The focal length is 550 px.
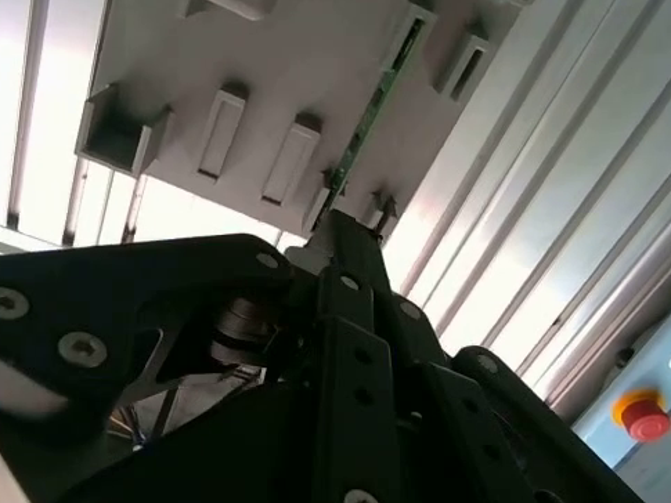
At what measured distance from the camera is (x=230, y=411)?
0.08 meters

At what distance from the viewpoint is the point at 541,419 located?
0.367 ft

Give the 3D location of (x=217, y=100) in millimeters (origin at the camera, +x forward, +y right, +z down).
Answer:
(318, -68, -87)

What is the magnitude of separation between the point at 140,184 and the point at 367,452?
0.33 m

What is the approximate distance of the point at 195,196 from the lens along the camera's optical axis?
0.37 m

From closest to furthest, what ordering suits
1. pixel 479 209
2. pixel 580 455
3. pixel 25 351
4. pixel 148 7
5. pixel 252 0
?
pixel 25 351 < pixel 580 455 < pixel 252 0 < pixel 148 7 < pixel 479 209

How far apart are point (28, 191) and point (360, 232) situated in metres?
0.29

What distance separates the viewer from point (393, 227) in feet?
1.15

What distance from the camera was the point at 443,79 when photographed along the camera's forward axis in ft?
1.03

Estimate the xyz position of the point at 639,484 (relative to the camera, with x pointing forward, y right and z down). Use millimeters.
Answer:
(456, 253, 194)

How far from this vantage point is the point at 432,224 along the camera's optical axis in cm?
37.8

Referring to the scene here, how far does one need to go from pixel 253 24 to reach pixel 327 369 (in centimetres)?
26.7

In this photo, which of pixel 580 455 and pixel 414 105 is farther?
pixel 414 105

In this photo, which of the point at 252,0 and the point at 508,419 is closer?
the point at 508,419

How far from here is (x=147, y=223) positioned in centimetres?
37.7

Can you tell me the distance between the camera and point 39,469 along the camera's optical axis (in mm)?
66

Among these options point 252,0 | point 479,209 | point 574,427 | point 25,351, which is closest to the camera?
point 25,351

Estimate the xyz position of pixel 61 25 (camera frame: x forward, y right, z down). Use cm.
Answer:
(31.4, -15.9, -13.1)

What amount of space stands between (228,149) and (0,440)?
290mm

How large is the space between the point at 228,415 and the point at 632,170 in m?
0.35

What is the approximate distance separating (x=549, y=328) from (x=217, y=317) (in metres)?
0.37

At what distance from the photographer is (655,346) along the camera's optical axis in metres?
0.38

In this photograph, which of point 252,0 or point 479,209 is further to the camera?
point 479,209
